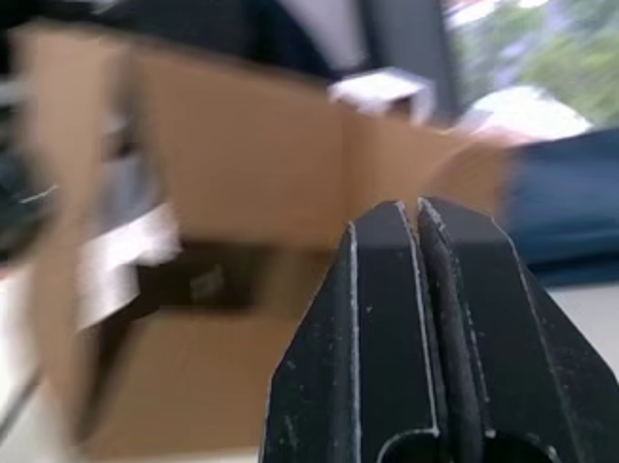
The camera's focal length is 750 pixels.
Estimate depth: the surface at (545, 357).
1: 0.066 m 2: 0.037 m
1
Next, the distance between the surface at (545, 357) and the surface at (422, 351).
0.011 m
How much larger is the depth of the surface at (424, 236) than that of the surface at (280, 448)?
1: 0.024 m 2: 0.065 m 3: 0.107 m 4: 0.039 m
1
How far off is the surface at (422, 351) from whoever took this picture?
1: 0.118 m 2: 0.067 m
2
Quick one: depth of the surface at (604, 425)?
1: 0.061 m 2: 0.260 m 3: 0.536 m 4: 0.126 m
1
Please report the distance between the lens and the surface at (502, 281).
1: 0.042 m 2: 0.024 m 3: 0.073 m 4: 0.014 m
3
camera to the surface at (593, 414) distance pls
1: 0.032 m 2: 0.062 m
2
